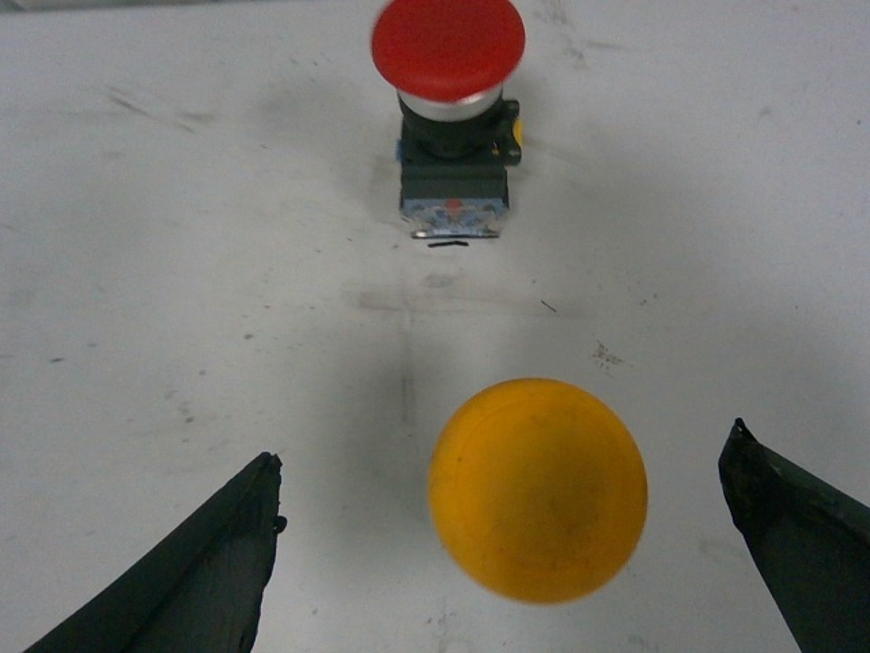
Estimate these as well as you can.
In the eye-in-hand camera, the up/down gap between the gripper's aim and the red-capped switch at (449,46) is 0.064 m up.
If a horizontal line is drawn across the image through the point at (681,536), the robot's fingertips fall above it.
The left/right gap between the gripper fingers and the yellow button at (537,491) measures 0.009 m to the right.
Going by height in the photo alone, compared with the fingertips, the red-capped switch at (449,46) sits higher.
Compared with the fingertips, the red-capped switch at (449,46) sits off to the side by 0.005 m to the left.
